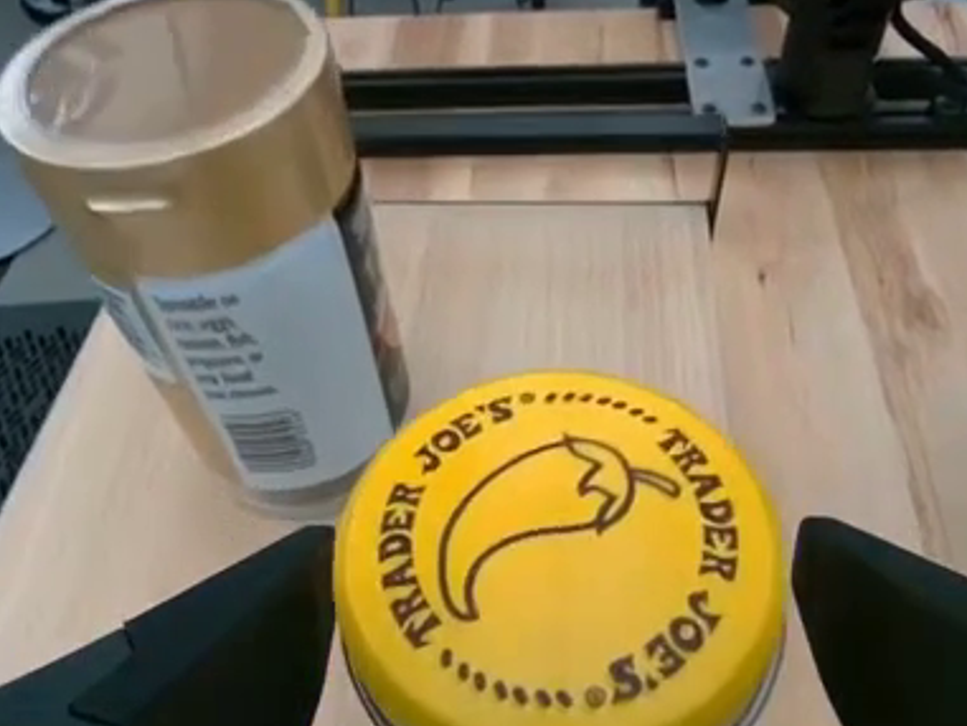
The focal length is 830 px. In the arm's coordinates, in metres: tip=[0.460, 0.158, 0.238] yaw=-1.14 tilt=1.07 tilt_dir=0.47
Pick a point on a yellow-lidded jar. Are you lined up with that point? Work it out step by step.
Yellow-lidded jar: pixel (562, 582)
Spot straight below the gripper: (579, 559)
Error right in the picture ≈ -0.003 m
Error up in the picture ≈ -0.016 m
Picture right, in the arm's axes = (cos(yaw), sin(yaw)) = (cos(-1.14), sin(-1.14)) = (0.418, -0.909)
Picture up, in the arm's axes = (-sin(yaw), cos(yaw)) = (0.909, 0.418)
Move = error right × picture right + error up × picture up = -0.003 × (0.418, -0.909) + (-0.016) × (0.909, 0.418) = (-0.016, -0.004) m
Goal = tip + move = (0.460, 0.158) + (-0.016, -0.004) = (0.444, 0.154) m
Length of the move = √((-0.016)² + (-0.004)²) = 0.016 m
Lined up (within 0.02 m)? 0.016 < 0.02, so yes
